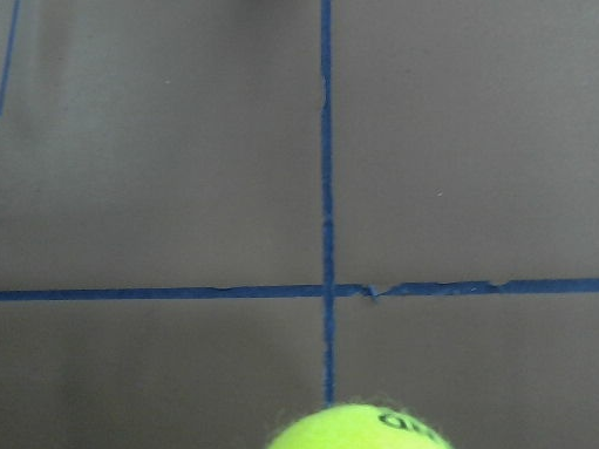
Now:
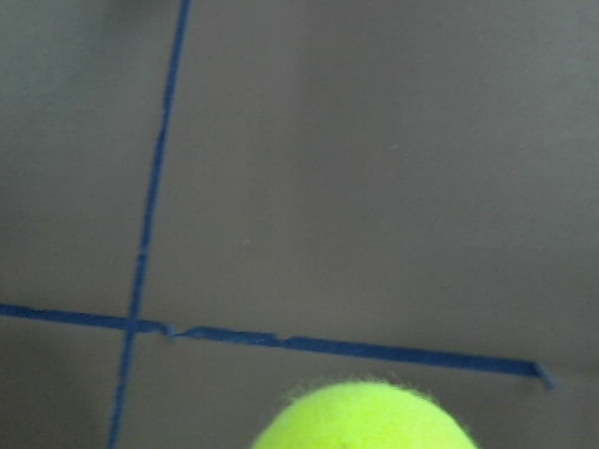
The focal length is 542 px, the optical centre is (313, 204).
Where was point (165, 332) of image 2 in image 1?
[367, 293]
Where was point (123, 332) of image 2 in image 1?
[322, 298]
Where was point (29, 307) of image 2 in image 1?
[215, 287]
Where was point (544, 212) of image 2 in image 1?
out of view
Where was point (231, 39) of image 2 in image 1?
[383, 1]
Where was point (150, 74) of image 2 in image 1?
[302, 47]
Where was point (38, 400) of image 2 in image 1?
[241, 375]
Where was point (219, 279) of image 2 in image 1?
[417, 235]
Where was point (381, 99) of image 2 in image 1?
[561, 38]
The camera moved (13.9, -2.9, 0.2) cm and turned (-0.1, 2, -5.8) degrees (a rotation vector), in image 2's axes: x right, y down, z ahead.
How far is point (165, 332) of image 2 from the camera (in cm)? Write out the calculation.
Same point in image 1: (367, 293)
Lens distortion: small
With the camera's turn undone = (367, 293) rotated by (0.1, -2, 5.8) degrees = (339, 296)
Parallax in x = 339 - 165 = 174 px
Pixels from centre = 339 - 313 = 26 px
Depth = (focal length * move right - pixels from centre * move ahead) / parallax = (542 * 13.9 - 26 * 0.2) / 174 = (7533.8 - 5.2) / 174 = 7528.6 / 174 = 43.3 cm
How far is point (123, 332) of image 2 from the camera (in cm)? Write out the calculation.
Same point in image 1: (322, 298)
Lens distortion: small
With the camera's turn undone = (322, 298) rotated by (0.1, -2, 5.8) degrees = (294, 297)
Parallax in x = 294 - 123 = 171 px
Pixels from centre = 294 - 313 = -19 px
Depth = (focal length * move right - pixels from centre * move ahead) / parallax = (542 * 13.9 - (-19) * 0.2) / 171 = (7533.8 - (-3.8)) / 171 = 7537.6 / 171 = 44.1 cm
